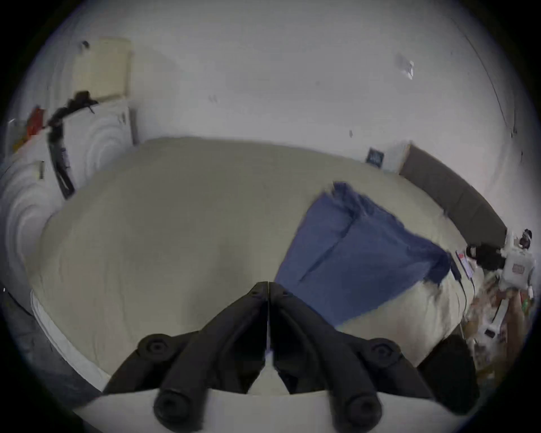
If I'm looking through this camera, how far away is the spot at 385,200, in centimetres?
About 55.7 cm
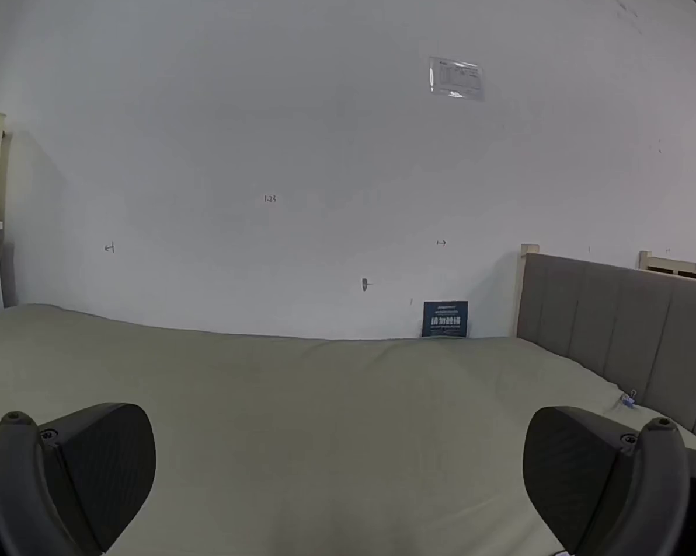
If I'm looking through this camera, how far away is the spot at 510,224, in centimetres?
About 117.1 cm
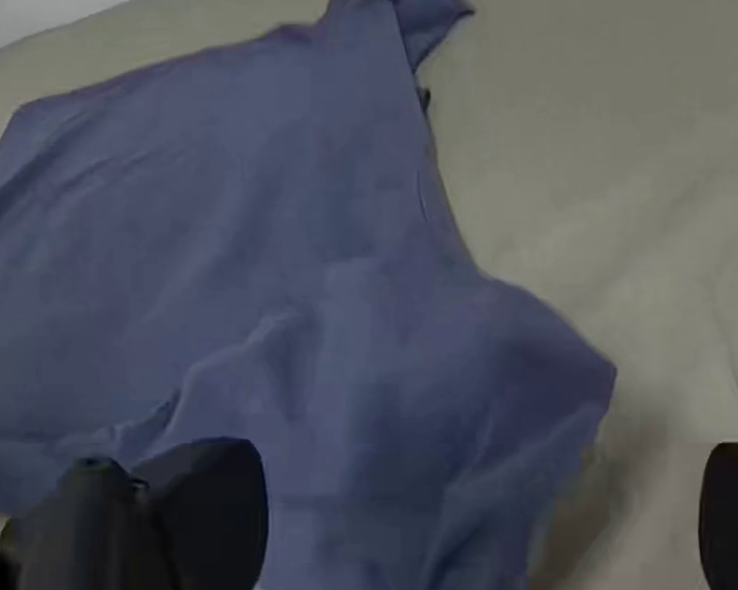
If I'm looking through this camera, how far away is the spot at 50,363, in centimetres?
About 29.4 cm
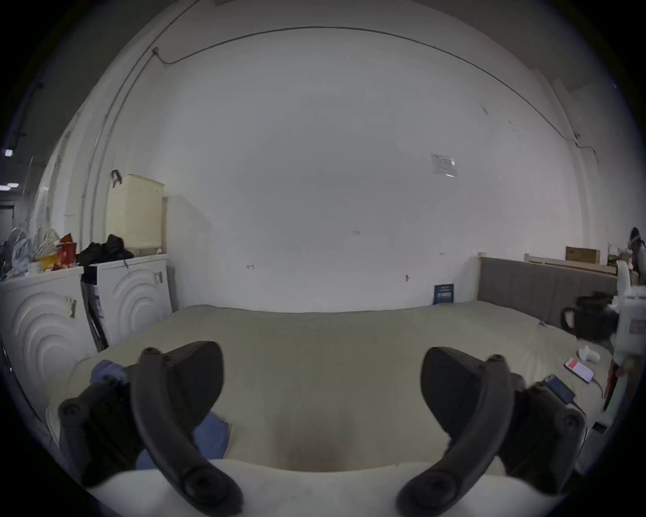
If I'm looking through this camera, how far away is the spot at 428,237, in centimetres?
About 112.3 cm
